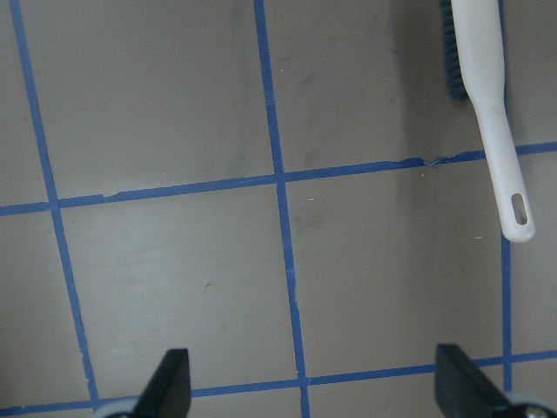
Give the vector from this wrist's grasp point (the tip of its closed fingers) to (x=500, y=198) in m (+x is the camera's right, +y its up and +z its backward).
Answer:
(0.181, 0.067, -0.196)

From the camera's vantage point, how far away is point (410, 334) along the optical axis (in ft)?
1.51

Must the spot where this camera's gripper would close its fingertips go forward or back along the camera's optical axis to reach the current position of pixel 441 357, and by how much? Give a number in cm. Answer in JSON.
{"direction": "back", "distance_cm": 1.9}

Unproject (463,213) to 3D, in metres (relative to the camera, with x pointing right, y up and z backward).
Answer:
(0.195, -0.008, -0.437)

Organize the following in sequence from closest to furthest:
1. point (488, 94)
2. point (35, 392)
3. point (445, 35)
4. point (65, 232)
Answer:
point (488, 94)
point (445, 35)
point (65, 232)
point (35, 392)

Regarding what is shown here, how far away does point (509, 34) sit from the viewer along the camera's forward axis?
0.41 m

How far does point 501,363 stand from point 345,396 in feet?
0.61

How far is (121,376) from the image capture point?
0.47 metres

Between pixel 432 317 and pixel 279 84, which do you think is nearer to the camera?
pixel 279 84

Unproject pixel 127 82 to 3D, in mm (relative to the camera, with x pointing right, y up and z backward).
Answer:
(-160, 127, -412)

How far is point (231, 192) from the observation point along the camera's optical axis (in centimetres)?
43.2

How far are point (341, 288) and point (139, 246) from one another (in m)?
0.23

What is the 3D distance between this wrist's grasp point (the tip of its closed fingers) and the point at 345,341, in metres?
0.32

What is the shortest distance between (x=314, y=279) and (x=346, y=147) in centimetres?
14.9

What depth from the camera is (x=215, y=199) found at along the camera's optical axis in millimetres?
434

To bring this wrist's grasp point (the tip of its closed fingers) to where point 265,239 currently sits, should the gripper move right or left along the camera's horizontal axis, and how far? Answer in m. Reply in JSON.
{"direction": "left", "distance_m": 0.031}

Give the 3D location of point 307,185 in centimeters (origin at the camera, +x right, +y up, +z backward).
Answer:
(2.6, 2.2, -43.1)

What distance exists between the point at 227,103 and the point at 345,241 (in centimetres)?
19.4

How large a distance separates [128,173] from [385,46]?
11.70 inches

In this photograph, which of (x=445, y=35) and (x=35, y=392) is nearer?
(x=445, y=35)

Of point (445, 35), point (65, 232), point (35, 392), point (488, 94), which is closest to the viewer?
point (488, 94)

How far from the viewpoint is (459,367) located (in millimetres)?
127

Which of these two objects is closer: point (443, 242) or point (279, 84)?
point (279, 84)

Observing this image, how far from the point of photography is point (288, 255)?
44.4cm

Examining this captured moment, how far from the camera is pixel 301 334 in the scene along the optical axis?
1.511ft

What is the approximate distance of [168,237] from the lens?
441 mm

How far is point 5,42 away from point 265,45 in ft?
0.86
